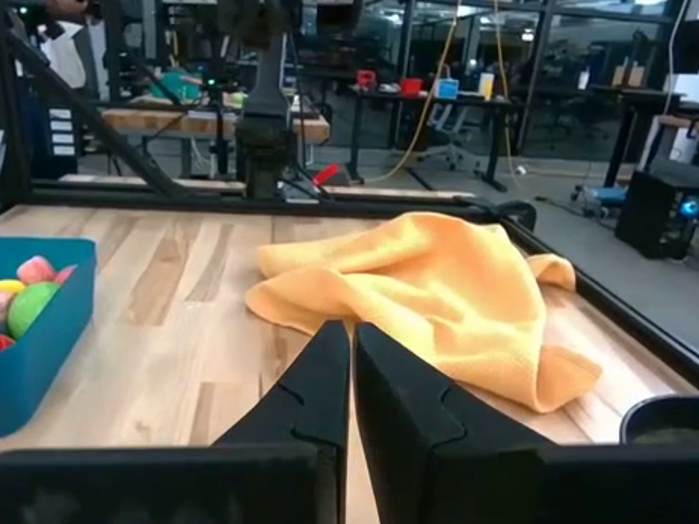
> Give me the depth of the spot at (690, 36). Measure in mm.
approximately 3469 millimeters
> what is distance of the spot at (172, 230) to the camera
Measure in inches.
approximately 25.4 inches
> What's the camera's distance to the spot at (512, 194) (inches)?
approximately 170.0 inches
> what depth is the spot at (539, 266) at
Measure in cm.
approximately 57.0 centimeters
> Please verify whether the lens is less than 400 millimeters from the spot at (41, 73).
no
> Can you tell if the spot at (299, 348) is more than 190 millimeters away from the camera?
yes
